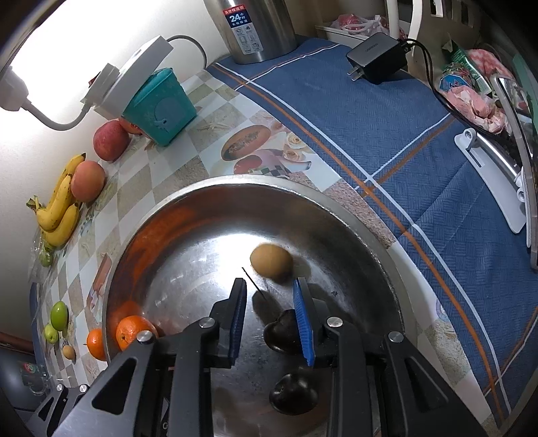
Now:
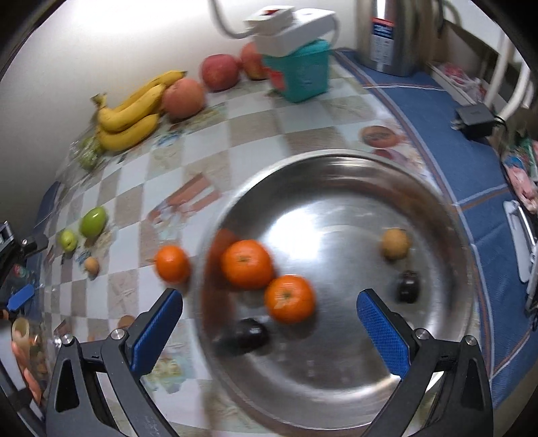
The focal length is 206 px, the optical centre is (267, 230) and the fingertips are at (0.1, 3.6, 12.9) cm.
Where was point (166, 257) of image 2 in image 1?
[92, 340]
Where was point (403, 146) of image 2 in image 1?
[277, 137]
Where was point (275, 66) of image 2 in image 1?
[131, 121]
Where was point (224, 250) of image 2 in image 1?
[116, 329]
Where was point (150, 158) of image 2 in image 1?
[79, 247]
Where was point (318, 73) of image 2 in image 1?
[171, 105]
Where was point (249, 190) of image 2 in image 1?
[117, 270]
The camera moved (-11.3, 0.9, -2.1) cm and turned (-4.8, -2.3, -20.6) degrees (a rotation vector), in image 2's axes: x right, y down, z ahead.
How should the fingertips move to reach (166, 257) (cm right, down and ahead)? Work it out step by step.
Same point in image 1: (92, 340)
Lens distortion: too large to triangulate
Depth by eye ≈ 16.2 cm
Right of the camera ≈ -8.8 cm
Down from the camera ≈ 2.3 cm
From the fingertips = (right, down, depth) − fingertips = (-8.8, 2.3, 16.2) − (0.1, 3.6, 12.9) = (-8.9, -1.3, 3.3) cm
Would the fingertips close on that exact spot? no
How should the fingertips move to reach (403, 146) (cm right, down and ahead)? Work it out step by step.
Same point in image 1: (277, 137)
Lens distortion: too large to triangulate
Depth by eye ≈ 18.9 cm
Right of the camera ≈ 15.9 cm
Down from the camera ≈ -9.9 cm
From the fingertips = (right, down, depth) − fingertips = (15.9, -9.9, 18.9) − (0.1, 3.6, 12.9) = (15.8, -13.5, 6.0) cm
Would the fingertips close on that exact spot? no
